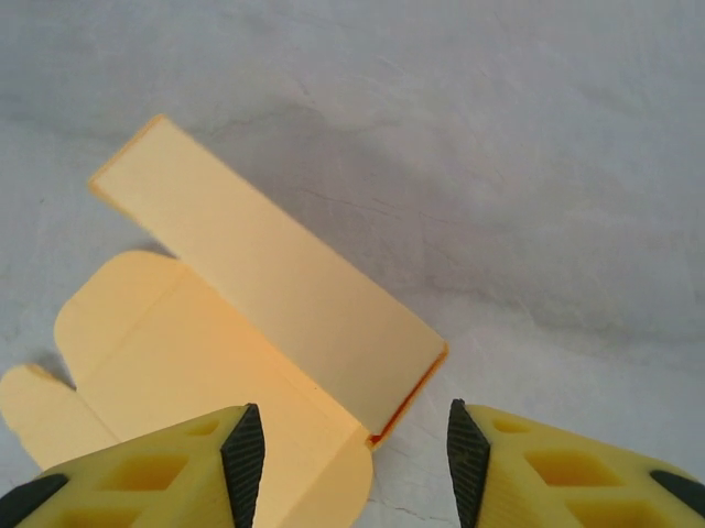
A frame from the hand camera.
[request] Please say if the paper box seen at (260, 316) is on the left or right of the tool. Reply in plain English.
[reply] The lateral correction needed for the paper box seen at (260, 316) is to the left.
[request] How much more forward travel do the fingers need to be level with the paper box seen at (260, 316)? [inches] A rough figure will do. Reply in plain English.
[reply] Depth-wise, along the approach, the paper box seen at (260, 316) lies in front of the fingers by 2 inches.
